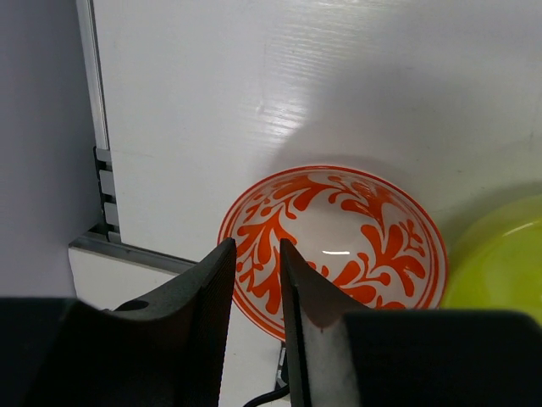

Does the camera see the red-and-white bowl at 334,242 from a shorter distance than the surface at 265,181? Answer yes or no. No
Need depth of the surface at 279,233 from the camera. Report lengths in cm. 21.0 cm
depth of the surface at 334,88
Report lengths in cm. 18.3 cm
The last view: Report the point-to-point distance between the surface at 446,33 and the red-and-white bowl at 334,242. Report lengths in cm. 12.6 cm
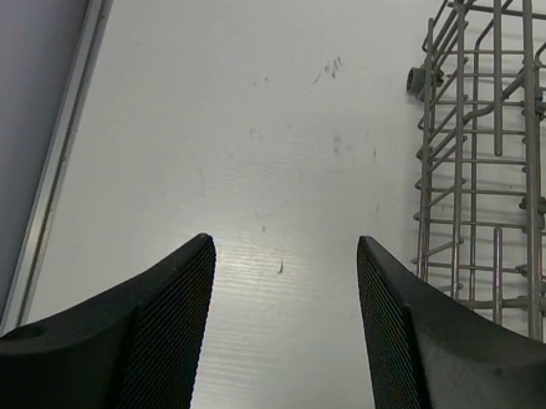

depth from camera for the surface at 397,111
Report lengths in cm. 49.0 cm
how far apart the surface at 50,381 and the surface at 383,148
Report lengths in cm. 45.0 cm
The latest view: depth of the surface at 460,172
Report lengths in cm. 34.4 cm
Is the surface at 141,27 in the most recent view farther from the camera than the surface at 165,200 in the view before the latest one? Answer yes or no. Yes
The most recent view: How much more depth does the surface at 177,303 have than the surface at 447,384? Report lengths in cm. 5.2 cm
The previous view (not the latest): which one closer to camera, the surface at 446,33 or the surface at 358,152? The surface at 446,33
